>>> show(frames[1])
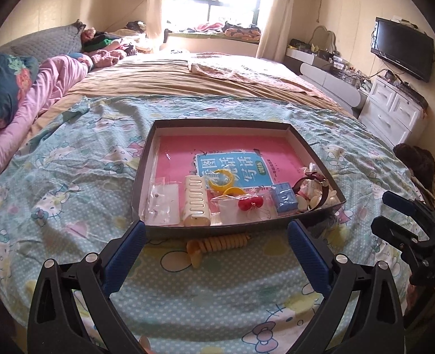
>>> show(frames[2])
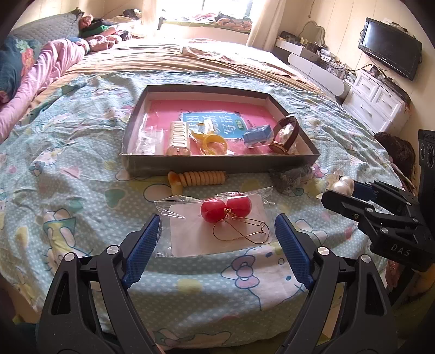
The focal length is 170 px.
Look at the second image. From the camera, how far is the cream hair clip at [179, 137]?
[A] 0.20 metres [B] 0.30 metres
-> [A] 0.20 metres
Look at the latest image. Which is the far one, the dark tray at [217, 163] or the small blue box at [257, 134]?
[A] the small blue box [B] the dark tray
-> [A] the small blue box
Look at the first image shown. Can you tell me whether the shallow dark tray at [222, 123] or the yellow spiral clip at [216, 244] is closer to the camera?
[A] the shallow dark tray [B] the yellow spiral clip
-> [B] the yellow spiral clip
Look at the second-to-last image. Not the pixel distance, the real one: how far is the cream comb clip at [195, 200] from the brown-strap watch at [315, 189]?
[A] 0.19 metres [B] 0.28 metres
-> [A] 0.19 metres
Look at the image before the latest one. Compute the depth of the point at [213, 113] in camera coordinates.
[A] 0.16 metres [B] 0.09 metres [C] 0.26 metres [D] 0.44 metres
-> [D] 0.44 metres
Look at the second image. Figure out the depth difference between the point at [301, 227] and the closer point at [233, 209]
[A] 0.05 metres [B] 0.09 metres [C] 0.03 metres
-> [A] 0.05 metres
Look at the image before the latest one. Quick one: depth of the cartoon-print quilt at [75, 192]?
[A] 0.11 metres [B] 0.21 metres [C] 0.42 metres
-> [B] 0.21 metres
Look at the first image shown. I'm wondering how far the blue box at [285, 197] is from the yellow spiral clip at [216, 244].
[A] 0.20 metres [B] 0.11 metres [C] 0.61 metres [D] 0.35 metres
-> [B] 0.11 metres
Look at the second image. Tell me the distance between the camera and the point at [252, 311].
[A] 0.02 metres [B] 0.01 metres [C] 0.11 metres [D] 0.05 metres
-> [C] 0.11 metres
